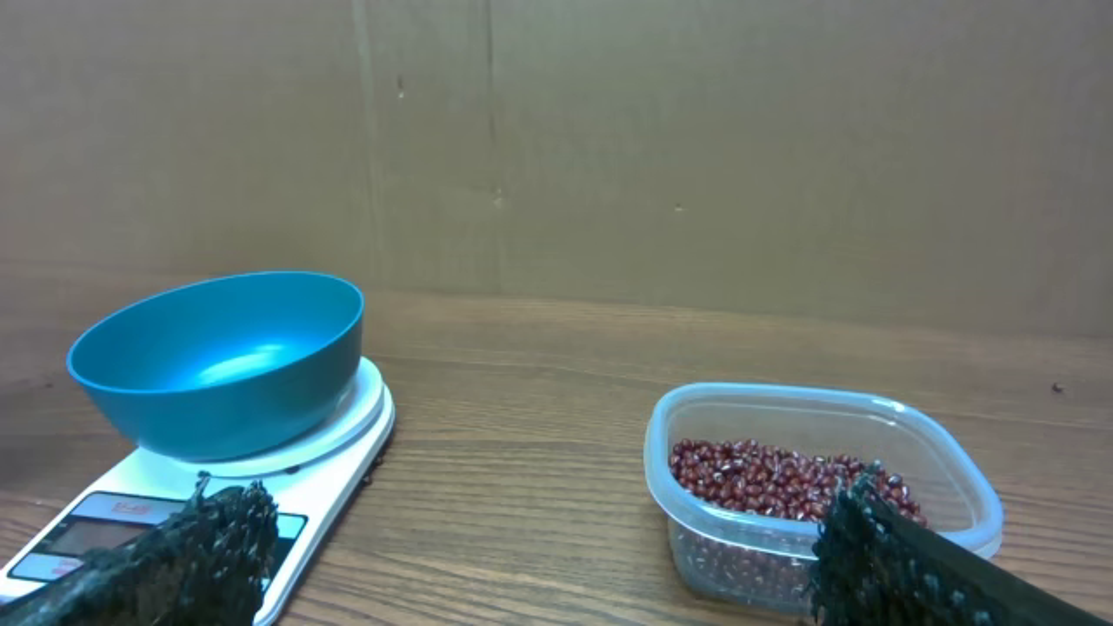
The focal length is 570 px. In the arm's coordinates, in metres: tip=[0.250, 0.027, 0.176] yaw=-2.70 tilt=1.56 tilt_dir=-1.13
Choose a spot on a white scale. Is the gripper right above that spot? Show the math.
White scale: at (310, 472)
Spot straight below the gripper: below the picture
Gap right in the picture ≈ -0.149 m
Gap up in the picture ≈ 0.199 m
Picture right, in the arm's axes = (cos(yaw), sin(yaw)) = (cos(-2.70), sin(-2.70)) = (-0.904, -0.427)
Picture up, in the arm's axes = (-sin(yaw), cos(yaw)) = (0.427, -0.904)
Move = gap right × picture right + gap up × picture up = -0.149 × (-0.904, -0.427) + 0.199 × (0.427, -0.904) = (0.220, -0.116) m
New position = tip + move = (0.250, 0.027) + (0.220, -0.116) = (0.470, -0.089) m
Length of the move = √(0.220² + (-0.116)²) = 0.249 m
Lined up (within 0.02 m)? 0.249 ≥ 0.02, so no
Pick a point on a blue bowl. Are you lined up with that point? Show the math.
Blue bowl: at (214, 367)
Spot straight below the gripper: below the picture
Gap right in the picture ≈ -0.250 m
Gap up in the picture ≈ 0.283 m
Picture right, in the arm's axes = (cos(yaw), sin(yaw)) = (cos(-2.70), sin(-2.70)) = (-0.904, -0.427)
Picture up, in the arm's axes = (-sin(yaw), cos(yaw)) = (0.427, -0.904)
Move = gap right × picture right + gap up × picture up = -0.250 × (-0.904, -0.427) + 0.283 × (0.427, -0.904) = (0.347, -0.149) m
New position = tip + move = (0.250, 0.027) + (0.347, -0.149) = (0.597, -0.122) m
Length of the move = √(0.347² + (-0.149)²) = 0.378 m
Lined up (within 0.02 m)? 0.378 ≥ 0.02, so no
